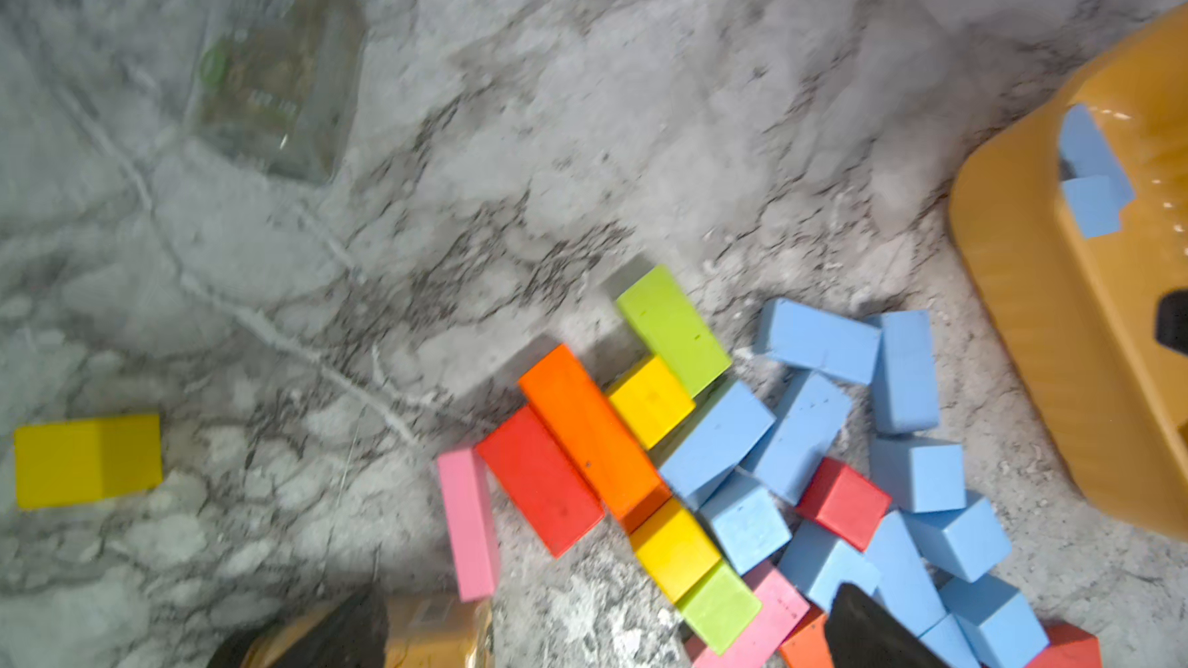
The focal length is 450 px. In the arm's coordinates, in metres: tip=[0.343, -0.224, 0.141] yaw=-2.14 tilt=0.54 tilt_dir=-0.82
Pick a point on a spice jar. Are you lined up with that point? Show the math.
Spice jar: pixel (275, 81)
Spot straight below the gripper: (564, 489)
Gap right in the image ≈ -0.113 m
Gap up in the image ≈ 0.153 m
Image right, in the arm's axes = (cos(yaw), sin(yaw)) = (cos(-2.14), sin(-2.14)) = (-0.539, -0.842)
Image up, in the arm's axes = (-sin(yaw), cos(yaw)) = (0.842, -0.539)
Move = gap right · image right + gap up · image up = -0.113 · (-0.539, -0.842) + 0.153 · (0.842, -0.539) = (0.190, 0.013) m
Goal = tip + move = (0.343, -0.224) + (0.190, 0.013) = (0.533, -0.211) m
Distance to move = √(0.190² + 0.013²) = 0.190 m
Lined up (within 0.02 m)? 0.190 ≥ 0.02, so no
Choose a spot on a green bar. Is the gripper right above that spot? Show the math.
Green bar: pixel (654, 305)
Spot straight below the gripper: (564, 489)
Gap right in the image ≈ 0.044 m
Gap up in the image ≈ 0.078 m
Image right, in the arm's axes = (cos(yaw), sin(yaw)) = (cos(-2.14), sin(-2.14)) = (-0.539, -0.842)
Image up, in the arm's axes = (-sin(yaw), cos(yaw)) = (0.842, -0.539)
Move = gap right · image right + gap up · image up = 0.044 · (-0.539, -0.842) + 0.078 · (0.842, -0.539) = (0.042, -0.079) m
Goal = tip + move = (0.343, -0.224) + (0.042, -0.079) = (0.385, -0.303) m
Distance to move = √(0.042² + (-0.079)²) = 0.089 m
Lined up (within 0.02 m)? 0.089 ≥ 0.02, so no
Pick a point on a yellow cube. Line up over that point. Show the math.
Yellow cube: pixel (89, 458)
Spot straight below the gripper: (564, 489)
Gap right in the image ≈ -0.183 m
Gap up in the image ≈ 0.017 m
Image right, in the arm's axes = (cos(yaw), sin(yaw)) = (cos(-2.14), sin(-2.14)) = (-0.539, -0.842)
Image up, in the arm's axes = (-sin(yaw), cos(yaw)) = (0.842, -0.539)
Move = gap right · image right + gap up · image up = -0.183 · (-0.539, -0.842) + 0.017 · (0.842, -0.539) = (0.113, 0.145) m
Goal = tip + move = (0.343, -0.224) + (0.113, 0.145) = (0.456, -0.079) m
Distance to move = √(0.113² + 0.145²) = 0.184 m
Lined up before the move (within 0.02 m)? 0.184 ≥ 0.02, so no
